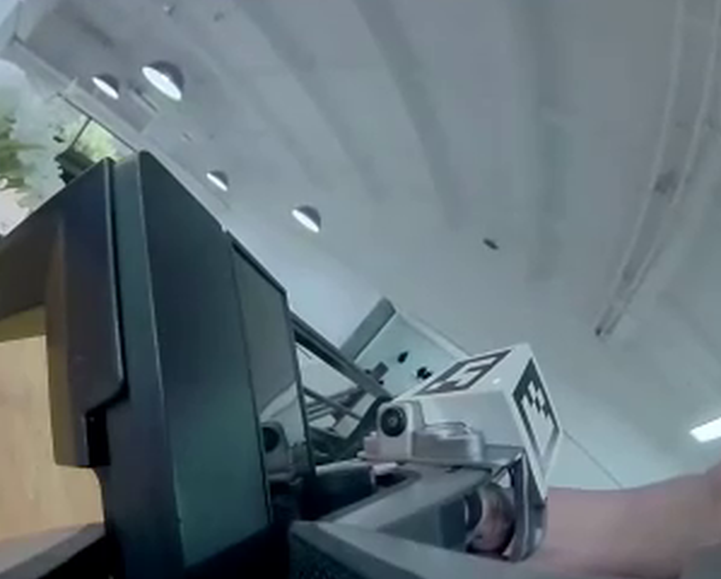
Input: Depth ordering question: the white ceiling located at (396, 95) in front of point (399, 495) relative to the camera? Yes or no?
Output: no
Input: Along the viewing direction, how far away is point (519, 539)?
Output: 17.9 cm
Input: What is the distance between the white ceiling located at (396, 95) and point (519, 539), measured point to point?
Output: 438.7 cm
